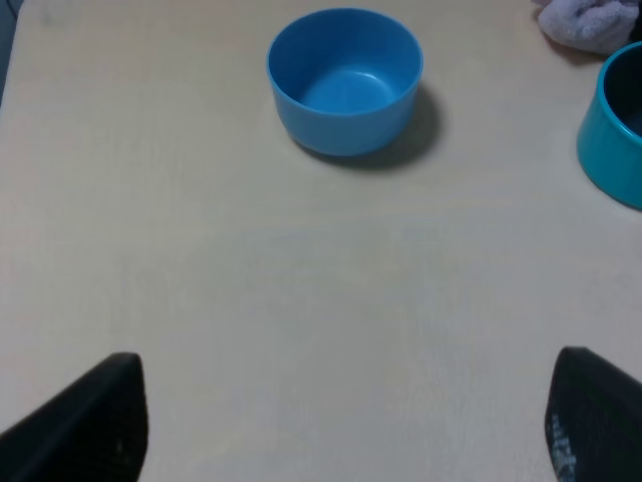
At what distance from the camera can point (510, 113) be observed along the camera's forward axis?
488 mm

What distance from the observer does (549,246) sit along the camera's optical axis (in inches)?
15.97

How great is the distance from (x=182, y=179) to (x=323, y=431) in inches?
8.81

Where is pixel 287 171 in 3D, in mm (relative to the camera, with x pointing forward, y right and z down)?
(463, -25, -50)

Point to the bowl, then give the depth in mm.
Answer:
[344,81], 494 mm

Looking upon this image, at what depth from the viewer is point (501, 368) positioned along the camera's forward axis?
0.352 m

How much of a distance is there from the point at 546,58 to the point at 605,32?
0.053m

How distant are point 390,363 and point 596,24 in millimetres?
317

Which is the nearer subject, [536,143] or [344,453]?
[344,453]

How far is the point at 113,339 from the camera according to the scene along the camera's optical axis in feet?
1.235

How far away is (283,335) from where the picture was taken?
37.3 centimetres

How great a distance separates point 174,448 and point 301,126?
23.1 cm

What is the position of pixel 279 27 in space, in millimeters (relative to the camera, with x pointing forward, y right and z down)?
(574, -38, -196)

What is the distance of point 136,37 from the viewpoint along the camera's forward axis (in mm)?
577

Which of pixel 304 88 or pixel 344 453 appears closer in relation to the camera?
pixel 344 453

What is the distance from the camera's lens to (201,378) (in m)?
0.357

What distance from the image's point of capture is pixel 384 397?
1.130ft
